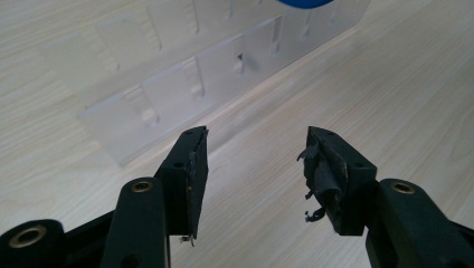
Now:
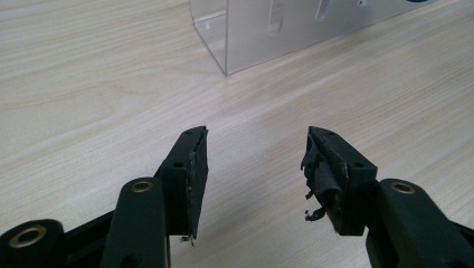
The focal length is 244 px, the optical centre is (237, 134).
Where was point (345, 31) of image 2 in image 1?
[237, 94]
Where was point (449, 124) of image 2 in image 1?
hidden
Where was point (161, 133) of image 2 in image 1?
hidden
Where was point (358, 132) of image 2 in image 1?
[250, 199]
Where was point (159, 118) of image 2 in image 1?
hidden
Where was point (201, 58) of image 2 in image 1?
[99, 150]
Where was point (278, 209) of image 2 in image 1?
out of view
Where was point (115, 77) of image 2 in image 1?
[8, 190]
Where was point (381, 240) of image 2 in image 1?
on the gripper
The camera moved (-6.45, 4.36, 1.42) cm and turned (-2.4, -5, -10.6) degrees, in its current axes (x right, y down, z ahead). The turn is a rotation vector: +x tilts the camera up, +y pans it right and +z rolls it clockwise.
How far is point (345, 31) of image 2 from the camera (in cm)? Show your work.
Same point in image 1: (237, 94)
Lens distortion: small
Corrected for the turn = (237, 94) rotated by (2.4, 5, 10.6) degrees = (267, 86)
Parallax in x = 267 − 345 = -78 px
Pixels from centre = 267 − 237 = 30 px
Depth = (focal length × move right − pixels from centre × move ahead) ÷ parallax = (244 × (-6.45) − 30 × 1.42) ÷ (-78) = (-1573.8 − 42.6) ÷ (-78) = -1616.4 ÷ (-78) = 20.7 cm
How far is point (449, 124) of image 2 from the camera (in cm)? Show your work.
Same point in image 1: hidden, so can't triangulate
Depth by eye ≈ 16.8 cm
